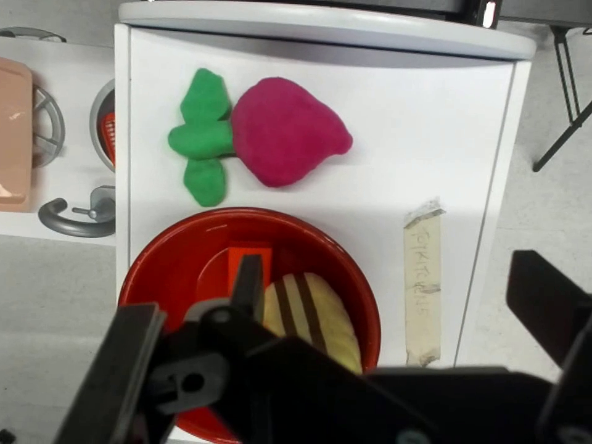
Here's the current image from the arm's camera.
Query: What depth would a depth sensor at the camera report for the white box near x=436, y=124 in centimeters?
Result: 28.4
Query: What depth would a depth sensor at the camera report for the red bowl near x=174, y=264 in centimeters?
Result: 28.9
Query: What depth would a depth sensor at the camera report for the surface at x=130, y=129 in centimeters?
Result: 29.7
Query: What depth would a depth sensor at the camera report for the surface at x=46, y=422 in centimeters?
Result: 138.8
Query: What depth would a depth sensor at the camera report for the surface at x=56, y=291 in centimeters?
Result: 127.4
